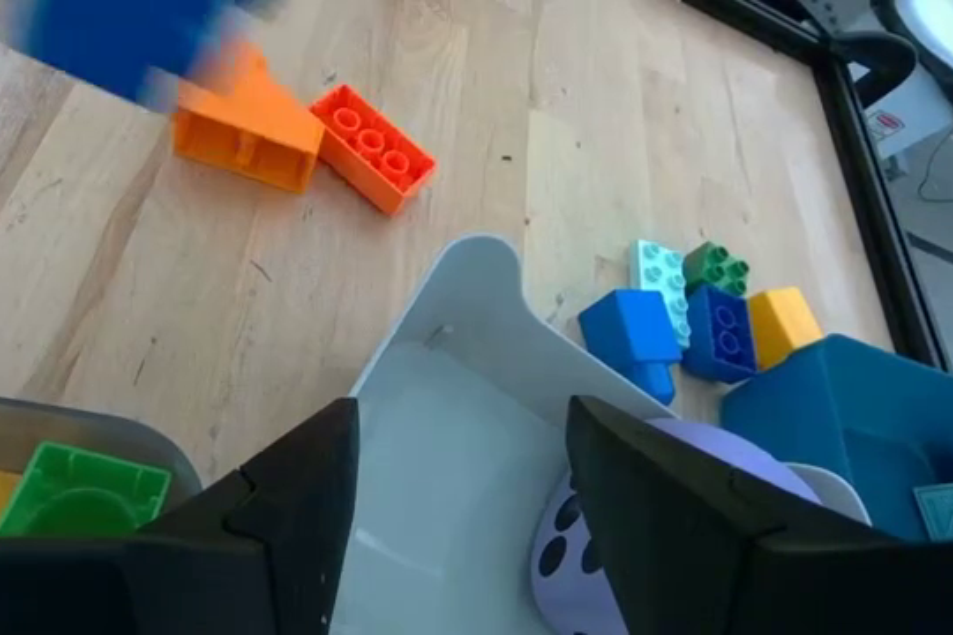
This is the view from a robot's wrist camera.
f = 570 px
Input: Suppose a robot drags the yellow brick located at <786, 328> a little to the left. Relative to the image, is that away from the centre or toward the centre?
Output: Toward the centre
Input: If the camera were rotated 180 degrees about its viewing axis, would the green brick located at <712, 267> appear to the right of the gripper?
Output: No
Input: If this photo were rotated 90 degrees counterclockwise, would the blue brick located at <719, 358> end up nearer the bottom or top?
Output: Top
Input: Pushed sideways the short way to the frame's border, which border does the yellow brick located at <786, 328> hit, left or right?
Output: Right
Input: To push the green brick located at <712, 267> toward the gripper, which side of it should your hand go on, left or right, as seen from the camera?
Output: Right
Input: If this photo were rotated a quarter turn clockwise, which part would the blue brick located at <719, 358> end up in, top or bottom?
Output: Bottom
